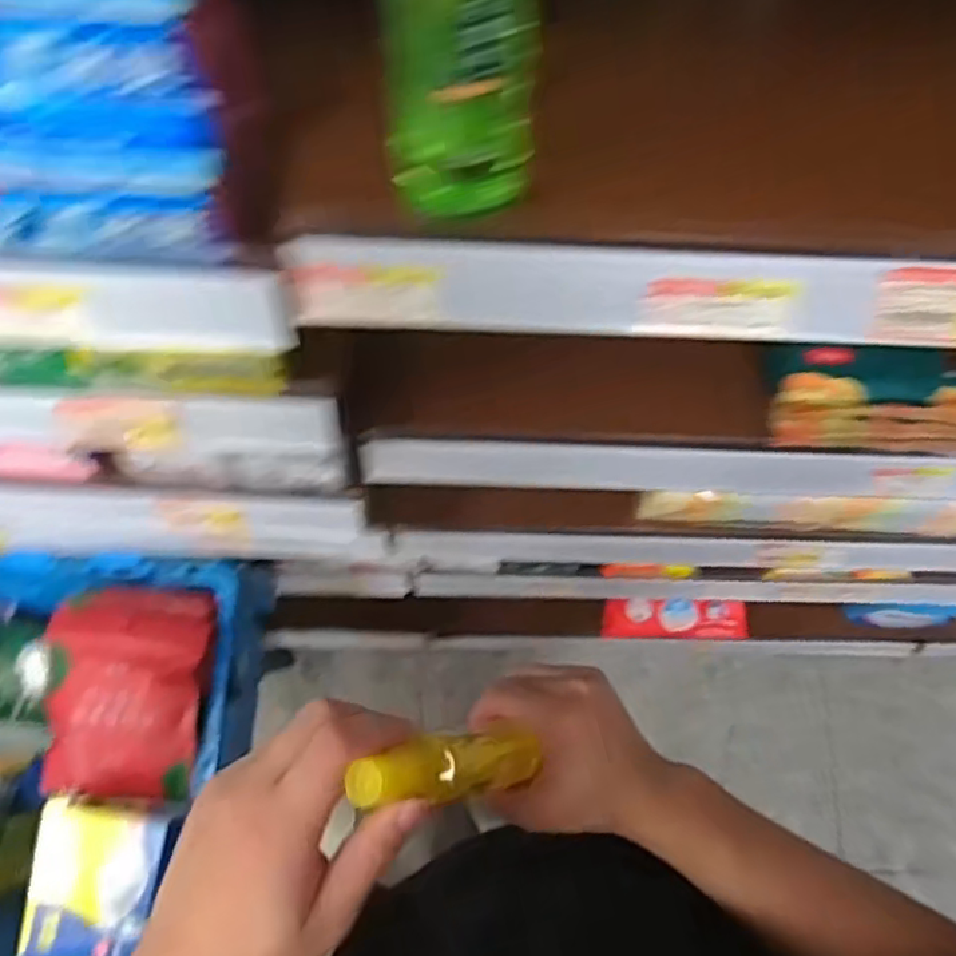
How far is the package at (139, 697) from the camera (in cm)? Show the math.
Opposite edges: (129, 587), (129, 802)
Physical size: about 22.2 cm
Apparent size = 802 - 587 = 215 px
Focal length: about 790 px
Depth = focal length * physical size / apparent size = 790 * 22.2 / 215 = 81.6 cm
